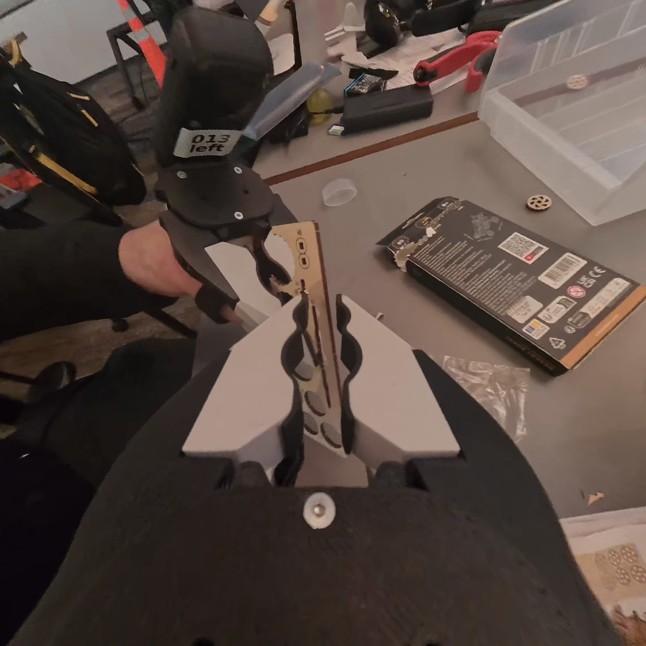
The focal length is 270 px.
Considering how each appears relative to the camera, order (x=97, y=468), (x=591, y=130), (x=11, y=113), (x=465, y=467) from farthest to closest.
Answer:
1. (x=11, y=113)
2. (x=591, y=130)
3. (x=97, y=468)
4. (x=465, y=467)

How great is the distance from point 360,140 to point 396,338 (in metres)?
0.428

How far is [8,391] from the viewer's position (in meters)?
1.314

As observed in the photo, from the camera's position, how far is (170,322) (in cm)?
72.8

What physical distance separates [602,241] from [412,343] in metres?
0.201

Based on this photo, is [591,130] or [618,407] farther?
[591,130]

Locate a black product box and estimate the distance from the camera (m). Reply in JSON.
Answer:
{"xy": [507, 286], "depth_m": 0.231}

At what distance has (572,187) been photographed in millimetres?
260

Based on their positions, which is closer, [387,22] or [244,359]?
[244,359]

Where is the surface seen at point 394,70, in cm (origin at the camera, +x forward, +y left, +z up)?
(46.6, -12.3, 43.4)

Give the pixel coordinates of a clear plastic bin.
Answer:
[576, 105]

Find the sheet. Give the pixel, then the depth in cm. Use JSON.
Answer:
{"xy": [314, 276], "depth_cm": 15.4}

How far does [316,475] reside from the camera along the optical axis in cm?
22.6

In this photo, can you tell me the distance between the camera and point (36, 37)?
315.4 centimetres

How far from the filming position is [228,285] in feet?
0.543

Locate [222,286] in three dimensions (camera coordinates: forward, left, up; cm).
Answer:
(16.4, 6.0, 2.2)

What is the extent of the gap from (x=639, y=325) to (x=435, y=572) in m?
0.292

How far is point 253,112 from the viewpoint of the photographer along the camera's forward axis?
156 millimetres

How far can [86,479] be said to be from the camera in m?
0.268

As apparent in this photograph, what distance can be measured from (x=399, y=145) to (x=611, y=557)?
0.476 meters
